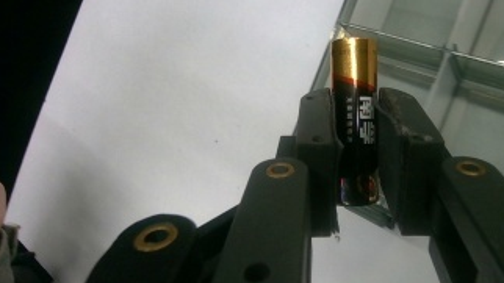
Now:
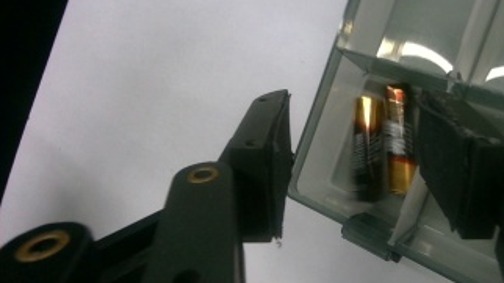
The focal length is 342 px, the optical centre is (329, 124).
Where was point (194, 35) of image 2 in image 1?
[206, 20]
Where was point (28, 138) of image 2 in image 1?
[43, 120]
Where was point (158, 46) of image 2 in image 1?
[171, 31]
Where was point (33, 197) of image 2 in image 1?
[45, 177]
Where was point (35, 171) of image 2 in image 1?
[48, 151]
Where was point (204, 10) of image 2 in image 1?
out of view
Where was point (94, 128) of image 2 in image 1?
[106, 110]
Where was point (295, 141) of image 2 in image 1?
hidden
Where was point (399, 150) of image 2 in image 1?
hidden
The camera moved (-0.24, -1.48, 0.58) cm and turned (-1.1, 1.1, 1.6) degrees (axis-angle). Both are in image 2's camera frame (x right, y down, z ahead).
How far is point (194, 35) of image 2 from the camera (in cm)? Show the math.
Match in image 1: (206, 20)
Lens distortion: small
Without the rotation = (206, 20) rotated by (1.1, -1.1, -1.6) degrees = (195, 16)
Shift in y = 16 − 35 = -19 px
Pixels from centre = 16 − 124 = -108 px
Depth = (focal length × move down − pixels from centre × move ahead) / shift = (342 × (-1.48) − (-108) × 0.58) / (-19) = (-506.16 − (-62.64)) / (-19) = -443.52 / (-19) = 23.3 cm
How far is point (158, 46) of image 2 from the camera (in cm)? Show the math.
Match in image 1: (171, 31)
Lens distortion: small
Without the rotation = (171, 31) rotated by (1.1, -1.1, -1.6) degrees = (159, 28)
Shift in y = 28 − 46 = -18 px
Pixels from centre = 28 − 124 = -96 px
Depth = (focal length × move down − pixels from centre × move ahead) / shift = (342 × (-1.48) − (-96) × 0.58) / (-18) = (-506.16 − (-55.68)) / (-18) = -450.48 / (-18) = 25.0 cm
